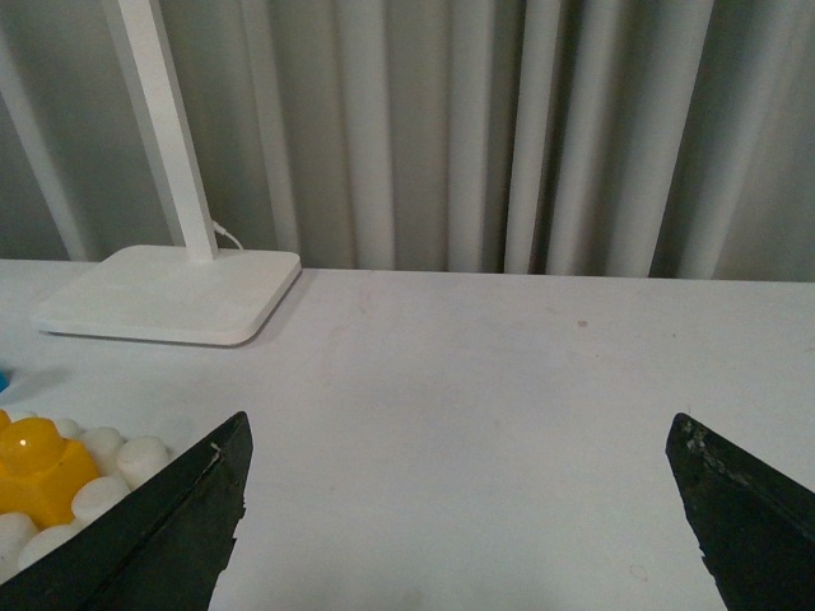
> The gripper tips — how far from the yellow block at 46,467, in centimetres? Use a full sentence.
The Euclidean distance from the gripper fingertips to the yellow block at 46,467 is 26.2cm.
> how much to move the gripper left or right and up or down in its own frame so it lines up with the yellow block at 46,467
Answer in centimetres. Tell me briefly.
Go 19.7cm to the left and 13.3cm down.
